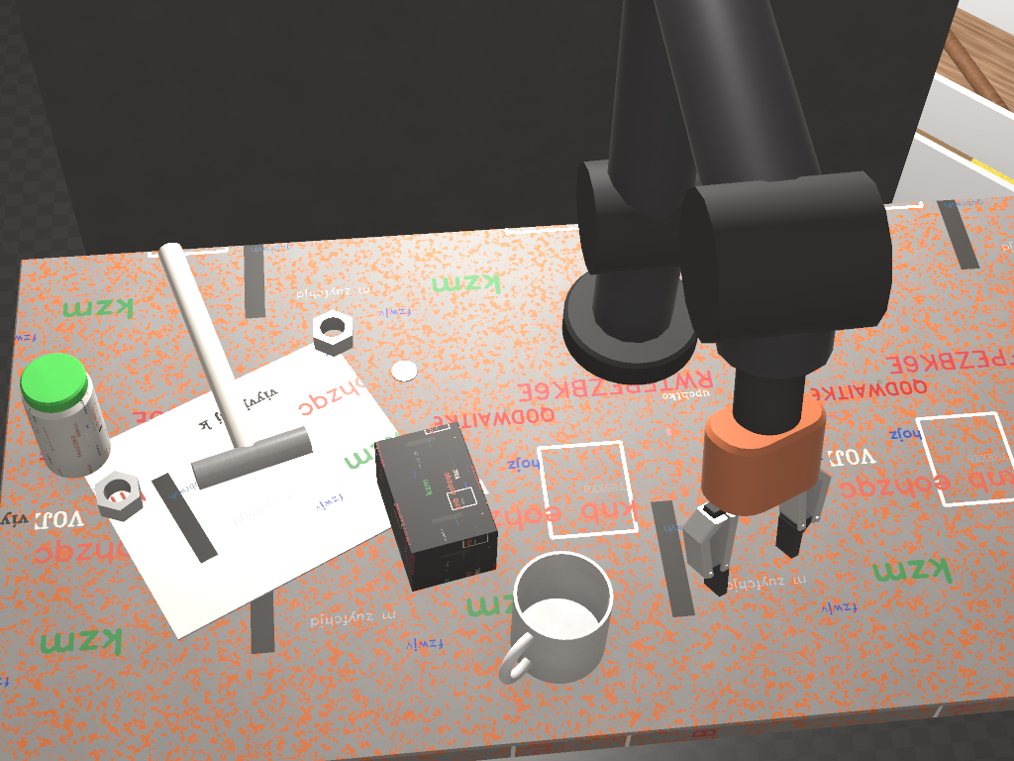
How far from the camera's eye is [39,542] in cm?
144.4

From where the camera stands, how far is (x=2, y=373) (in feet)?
7.62

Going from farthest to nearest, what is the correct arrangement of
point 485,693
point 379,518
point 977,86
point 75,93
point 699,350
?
point 977,86, point 75,93, point 699,350, point 379,518, point 485,693

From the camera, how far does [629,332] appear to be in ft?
5.06

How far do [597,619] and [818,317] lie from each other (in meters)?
0.48

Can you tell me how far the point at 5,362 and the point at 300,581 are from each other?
42.54 inches

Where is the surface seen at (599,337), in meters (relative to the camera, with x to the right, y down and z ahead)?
(0.091, -0.042, 1.558)

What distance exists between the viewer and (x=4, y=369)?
232.6 centimetres

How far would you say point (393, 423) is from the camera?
60.34 inches

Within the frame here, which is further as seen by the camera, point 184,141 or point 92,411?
point 184,141

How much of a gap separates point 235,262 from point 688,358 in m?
0.48

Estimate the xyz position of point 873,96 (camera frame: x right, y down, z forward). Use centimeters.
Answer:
(47.0, -36.3, 202.7)

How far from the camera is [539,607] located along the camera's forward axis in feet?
4.64

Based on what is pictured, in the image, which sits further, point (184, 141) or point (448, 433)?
point (184, 141)

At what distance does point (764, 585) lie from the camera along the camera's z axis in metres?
1.44

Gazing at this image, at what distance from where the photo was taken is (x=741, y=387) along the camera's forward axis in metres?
1.10

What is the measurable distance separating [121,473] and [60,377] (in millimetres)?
115
